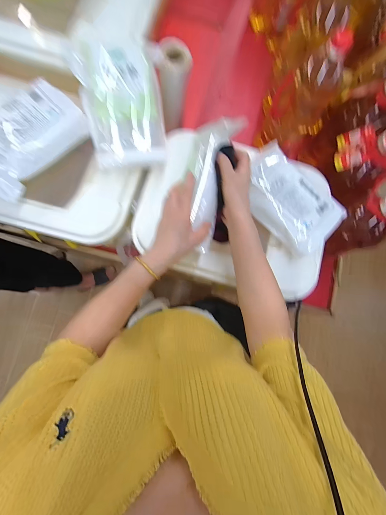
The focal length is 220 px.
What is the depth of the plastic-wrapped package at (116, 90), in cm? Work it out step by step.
Edges: (90, 28), (131, 166)
Real size ≈ 29.4 cm
Size in the image = sqrt((131 - 90)^2 + (166 - 28)^2) = 144 px
Depth = focal length * real size / size in the image = 220 * 29.4 / 144 = 44.9 cm
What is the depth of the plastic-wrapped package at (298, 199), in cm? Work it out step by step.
Edges: (251, 157), (332, 233)
Real size ≈ 24.3 cm
Size in the image = sqrt((332 - 251)^2 + (233 - 157)^2) = 111 px
Depth = focal length * real size / size in the image = 220 * 24.3 / 111 = 48.2 cm
